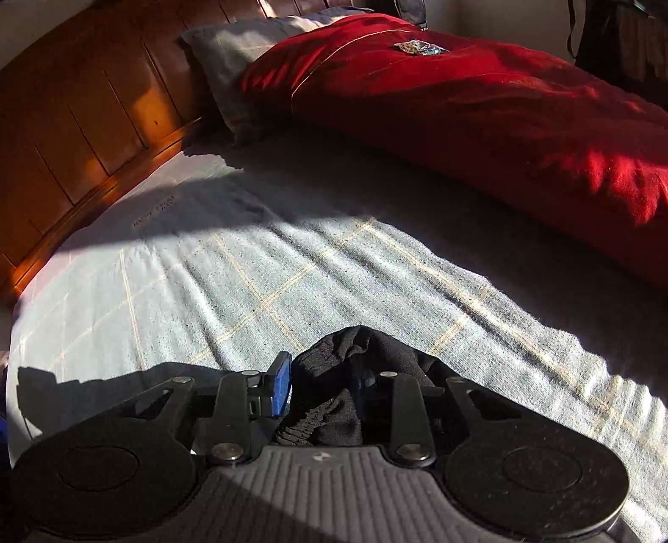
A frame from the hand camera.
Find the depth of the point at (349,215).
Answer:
15.1 in
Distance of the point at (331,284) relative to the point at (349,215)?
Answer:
4.3 in
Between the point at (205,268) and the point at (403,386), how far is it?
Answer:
13.7 in
